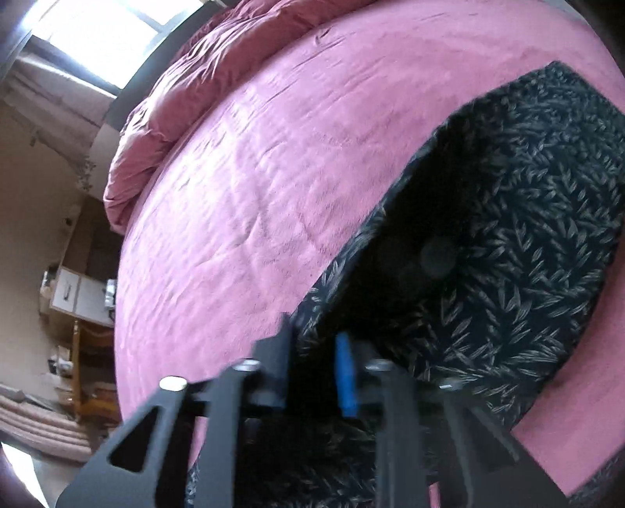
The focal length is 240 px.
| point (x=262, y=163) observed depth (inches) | 10.8 |
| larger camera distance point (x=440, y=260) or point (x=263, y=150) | point (x=263, y=150) |
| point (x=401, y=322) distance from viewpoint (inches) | 4.9 |
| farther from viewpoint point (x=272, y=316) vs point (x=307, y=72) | point (x=307, y=72) |
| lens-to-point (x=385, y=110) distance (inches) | 7.8 |
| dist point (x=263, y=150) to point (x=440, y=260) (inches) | 10.1 |
